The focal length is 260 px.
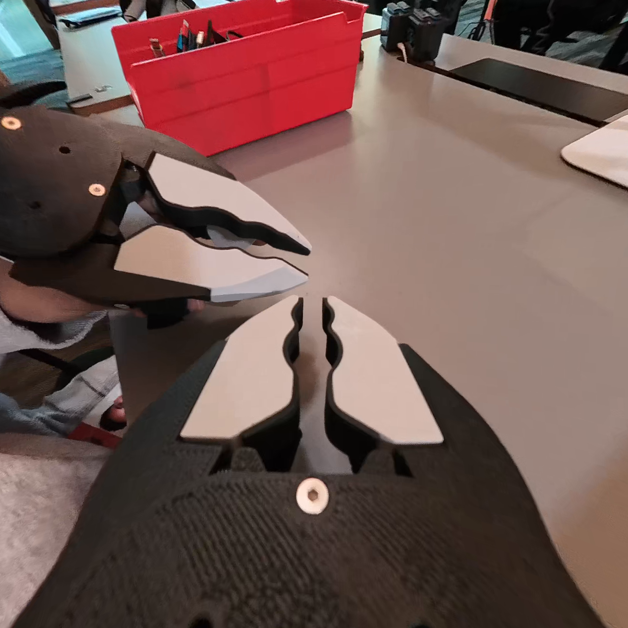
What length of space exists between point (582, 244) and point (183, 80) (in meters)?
0.416

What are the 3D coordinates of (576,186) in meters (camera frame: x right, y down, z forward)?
(0.267, -0.130, 0.268)

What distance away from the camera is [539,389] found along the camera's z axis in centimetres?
16.6

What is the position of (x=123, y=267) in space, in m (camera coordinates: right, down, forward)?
(-0.084, -0.020, 0.116)

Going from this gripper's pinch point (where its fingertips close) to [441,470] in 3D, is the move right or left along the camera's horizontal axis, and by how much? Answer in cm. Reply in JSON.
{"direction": "right", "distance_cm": 2.9}

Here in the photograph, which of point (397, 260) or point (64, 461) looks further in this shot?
point (397, 260)

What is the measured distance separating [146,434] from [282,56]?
40.9cm

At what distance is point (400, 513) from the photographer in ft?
0.159

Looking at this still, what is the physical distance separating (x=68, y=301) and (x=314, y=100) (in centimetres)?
39.0

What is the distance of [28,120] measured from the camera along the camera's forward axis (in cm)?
11.4

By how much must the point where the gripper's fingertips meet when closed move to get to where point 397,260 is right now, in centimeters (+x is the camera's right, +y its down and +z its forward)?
(7.4, -4.0, 8.7)

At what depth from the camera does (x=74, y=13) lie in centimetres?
97.7

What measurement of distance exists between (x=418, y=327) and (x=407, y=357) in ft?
0.376

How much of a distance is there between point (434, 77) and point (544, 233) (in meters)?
0.393

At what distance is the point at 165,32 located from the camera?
14.94 inches

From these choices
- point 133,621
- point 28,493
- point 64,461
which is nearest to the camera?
point 133,621

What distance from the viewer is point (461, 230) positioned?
0.247m

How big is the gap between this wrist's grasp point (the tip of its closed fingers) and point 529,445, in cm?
14.7

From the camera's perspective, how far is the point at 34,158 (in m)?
0.111

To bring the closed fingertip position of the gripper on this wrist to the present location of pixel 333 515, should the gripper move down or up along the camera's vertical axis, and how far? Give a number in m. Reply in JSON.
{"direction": "down", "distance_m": 0.044}

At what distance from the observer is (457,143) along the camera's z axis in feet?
1.087

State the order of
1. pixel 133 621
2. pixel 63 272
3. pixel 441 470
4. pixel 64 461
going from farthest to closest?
pixel 64 461, pixel 63 272, pixel 441 470, pixel 133 621

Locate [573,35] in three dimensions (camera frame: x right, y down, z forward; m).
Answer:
(1.861, -1.997, 1.887)

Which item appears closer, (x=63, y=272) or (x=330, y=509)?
(x=330, y=509)

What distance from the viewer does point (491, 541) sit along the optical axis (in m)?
0.045

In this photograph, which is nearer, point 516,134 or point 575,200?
point 575,200
